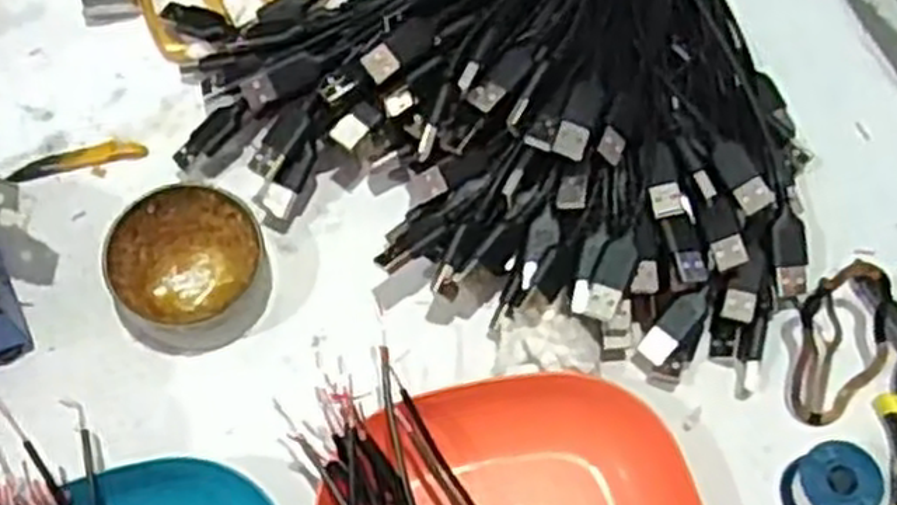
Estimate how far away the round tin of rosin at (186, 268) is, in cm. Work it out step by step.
Opposite edges: (187, 183), (187, 355)
Actual span ≈ 7.2 cm
Apparent span = 355 - 183 = 172 px
Focal length ≈ 1000 px
Distance from the camera = focal length * actual span / apparent span = 1000 * 7.2 / 172 = 41.9 cm
